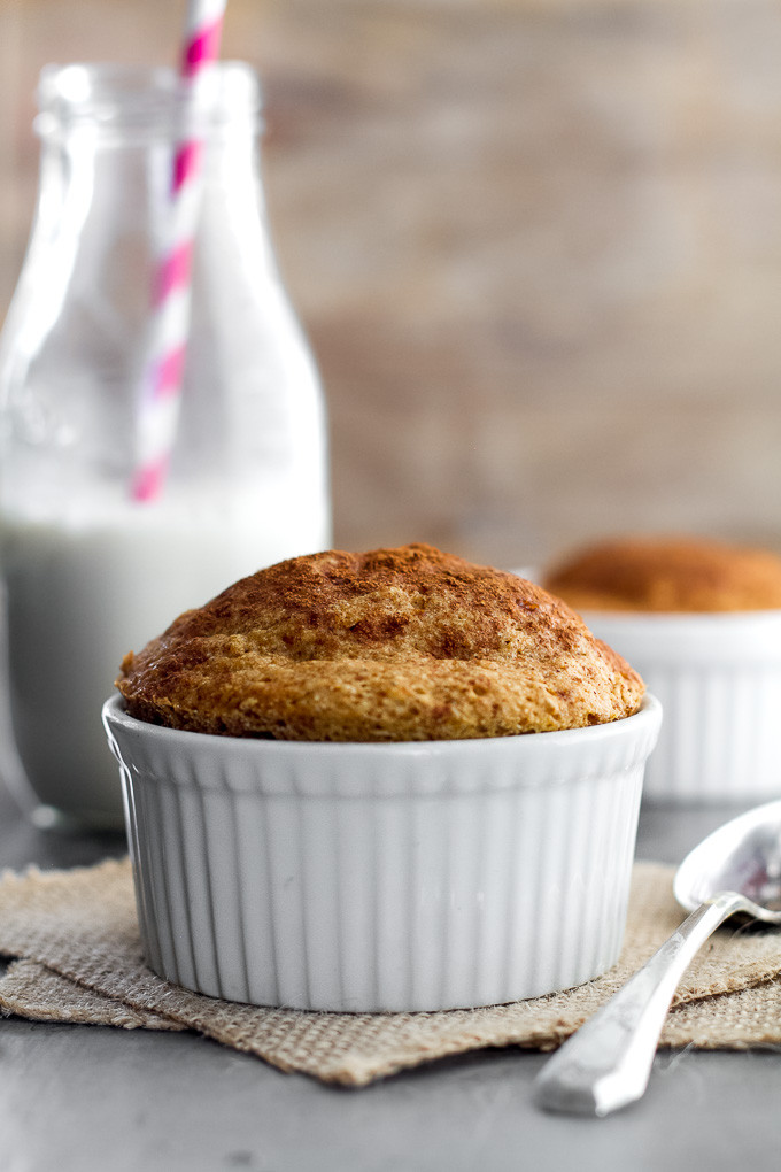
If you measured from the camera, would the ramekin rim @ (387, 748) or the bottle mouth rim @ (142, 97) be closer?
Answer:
The ramekin rim is closer to the camera.
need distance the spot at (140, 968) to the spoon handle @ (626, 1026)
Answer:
About 96 millimeters.
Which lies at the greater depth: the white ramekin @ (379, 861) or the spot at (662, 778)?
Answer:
I think the spot at (662, 778).
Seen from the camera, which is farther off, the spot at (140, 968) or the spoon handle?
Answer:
The spot at (140, 968) is the farther one.
